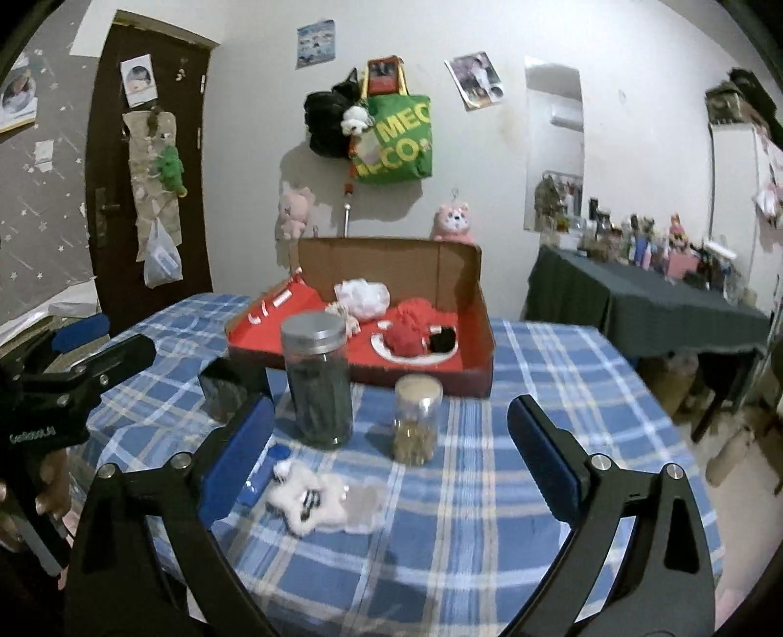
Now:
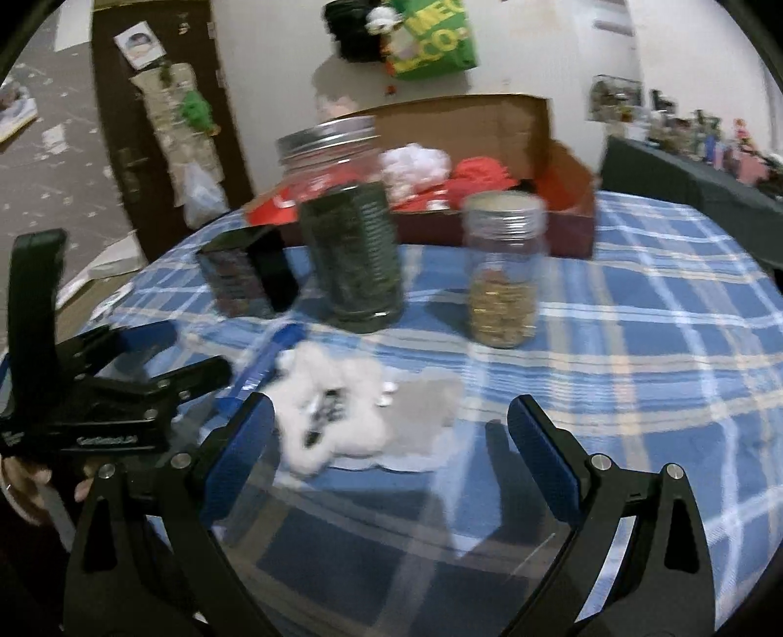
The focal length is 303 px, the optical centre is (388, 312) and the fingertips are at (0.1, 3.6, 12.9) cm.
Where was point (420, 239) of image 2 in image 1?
[363, 380]
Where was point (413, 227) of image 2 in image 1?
[360, 374]
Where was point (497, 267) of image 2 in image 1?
[413, 419]
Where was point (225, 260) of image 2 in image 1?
[226, 387]
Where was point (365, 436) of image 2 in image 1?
[334, 516]
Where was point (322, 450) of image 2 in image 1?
[311, 522]
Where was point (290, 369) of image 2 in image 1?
[288, 477]
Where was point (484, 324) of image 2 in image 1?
[402, 452]
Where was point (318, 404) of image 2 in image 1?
[306, 497]
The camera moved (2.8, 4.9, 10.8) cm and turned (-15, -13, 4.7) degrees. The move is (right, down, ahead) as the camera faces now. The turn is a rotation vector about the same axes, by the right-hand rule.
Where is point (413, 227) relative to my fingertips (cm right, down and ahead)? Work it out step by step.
In image 1: (360, 374)
Lens distortion: small
With the camera's turn undone = (360, 374) rotated by (15, 13, -4.7) degrees = (431, 293)
Parallax in y = 293 - 227 = 66 px
Pixels from centre = 293 - 312 = -19 px
Depth = (focal length * move down - pixels from centre * move ahead) / parallax = (303 * 4.9 - (-19) * 10.8) / 66 = (1484.7 - (-205.2)) / 66 = 1689.9 / 66 = 25.6 cm
Right of the camera: about 2.2 cm
Down from the camera: about -7.4 cm
From the fingertips = (right, down, depth) - fingertips = (2.2, -7.4, 25.6) - (0.1, 3.6, 12.9) = (2.1, -11.0, 12.7) cm
Between the fingers? no
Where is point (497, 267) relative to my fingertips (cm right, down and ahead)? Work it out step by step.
In image 1: (413, 419)
Lens distortion: too large to triangulate
Depth by eye: about 13.7 cm
Right of the camera: about 5.2 cm
Down from the camera: about -2.1 cm
From the fingertips = (right, down, depth) - fingertips = (5.2, -2.1, 13.7) - (0.1, 3.6, 12.9) = (5.1, -5.7, 0.8) cm
Between the fingers? no
